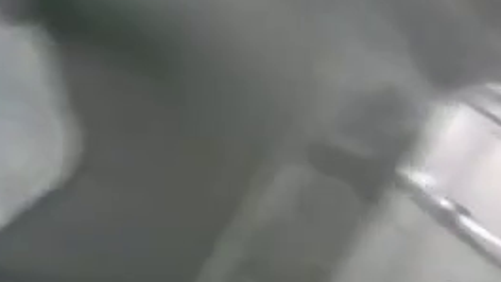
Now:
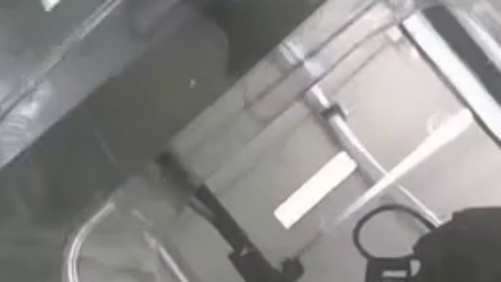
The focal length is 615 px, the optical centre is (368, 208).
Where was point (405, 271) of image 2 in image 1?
out of view
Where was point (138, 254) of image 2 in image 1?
out of view
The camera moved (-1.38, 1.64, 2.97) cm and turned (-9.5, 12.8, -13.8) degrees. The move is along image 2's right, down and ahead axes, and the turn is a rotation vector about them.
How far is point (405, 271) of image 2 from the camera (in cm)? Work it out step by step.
Same point in image 1: out of view, so can't triangulate
Estimated depth ~ 25.4 cm
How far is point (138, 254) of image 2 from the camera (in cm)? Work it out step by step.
Same point in image 1: out of view, so can't triangulate
Estimated depth ~ 27.7 cm
